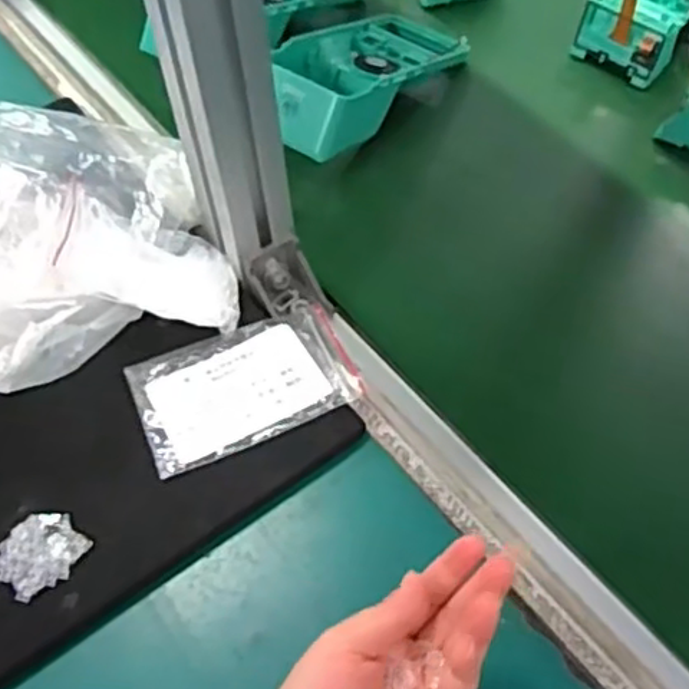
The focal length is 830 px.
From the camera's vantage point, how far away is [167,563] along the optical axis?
1.392 feet

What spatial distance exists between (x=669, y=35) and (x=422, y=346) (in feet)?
1.082

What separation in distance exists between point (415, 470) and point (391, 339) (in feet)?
0.368

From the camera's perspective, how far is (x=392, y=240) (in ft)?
1.904

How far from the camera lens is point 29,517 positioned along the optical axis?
17.16 inches

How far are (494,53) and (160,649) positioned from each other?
1.731 ft

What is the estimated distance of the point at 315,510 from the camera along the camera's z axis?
0.439 metres

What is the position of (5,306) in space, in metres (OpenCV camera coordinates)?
(-0.179, -0.019, 0.471)

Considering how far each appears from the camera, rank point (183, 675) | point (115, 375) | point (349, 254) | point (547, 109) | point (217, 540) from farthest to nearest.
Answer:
point (547, 109), point (349, 254), point (115, 375), point (217, 540), point (183, 675)

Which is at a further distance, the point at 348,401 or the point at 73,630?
the point at 348,401

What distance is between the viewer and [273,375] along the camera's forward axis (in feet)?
1.573

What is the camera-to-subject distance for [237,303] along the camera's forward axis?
50.5cm

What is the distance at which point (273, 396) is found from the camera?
470 mm

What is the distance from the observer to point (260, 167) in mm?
468

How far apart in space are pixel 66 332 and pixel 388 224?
9.41 inches

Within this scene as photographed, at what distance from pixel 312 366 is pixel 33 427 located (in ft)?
0.502

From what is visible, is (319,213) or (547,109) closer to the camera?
(319,213)

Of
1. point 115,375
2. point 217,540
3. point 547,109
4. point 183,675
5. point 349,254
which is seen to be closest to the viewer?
point 183,675

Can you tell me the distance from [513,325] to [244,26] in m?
0.253

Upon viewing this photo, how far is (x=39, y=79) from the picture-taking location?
26.69 inches

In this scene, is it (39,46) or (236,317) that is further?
(39,46)

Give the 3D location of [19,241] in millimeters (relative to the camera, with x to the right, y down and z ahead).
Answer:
(-178, -56, 491)

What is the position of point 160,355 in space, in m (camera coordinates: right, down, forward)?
(-0.103, 0.007, 0.491)
